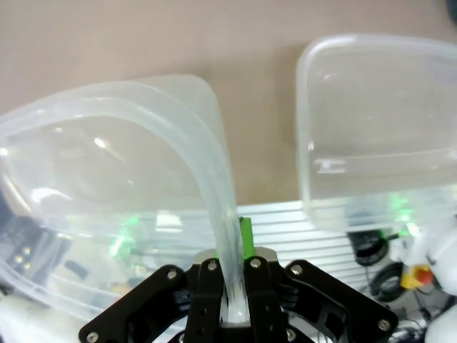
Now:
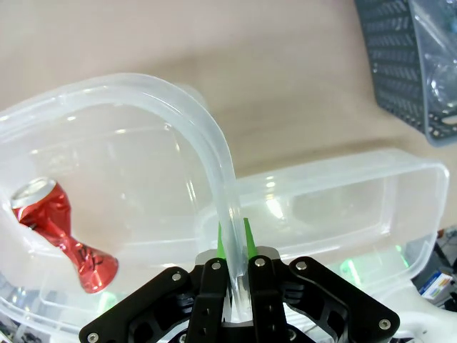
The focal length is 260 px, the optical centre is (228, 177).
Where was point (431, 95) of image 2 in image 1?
out of view
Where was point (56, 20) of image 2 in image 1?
out of view
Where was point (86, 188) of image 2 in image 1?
[142, 59]
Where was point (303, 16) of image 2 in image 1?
out of view
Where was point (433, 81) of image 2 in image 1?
out of view
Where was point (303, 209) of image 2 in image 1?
[386, 109]
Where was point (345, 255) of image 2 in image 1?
[418, 181]
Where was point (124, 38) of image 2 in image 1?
out of view
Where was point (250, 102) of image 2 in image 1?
out of view
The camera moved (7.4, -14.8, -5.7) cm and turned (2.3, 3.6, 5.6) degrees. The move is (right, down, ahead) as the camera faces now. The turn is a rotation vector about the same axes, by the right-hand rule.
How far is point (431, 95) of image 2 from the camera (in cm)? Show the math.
Match in image 1: out of view, so can't triangulate
Estimated depth ≈ 27.3 cm
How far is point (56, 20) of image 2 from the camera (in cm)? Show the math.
Match in image 1: out of view, so can't triangulate
Estimated depth ≈ 25.4 cm
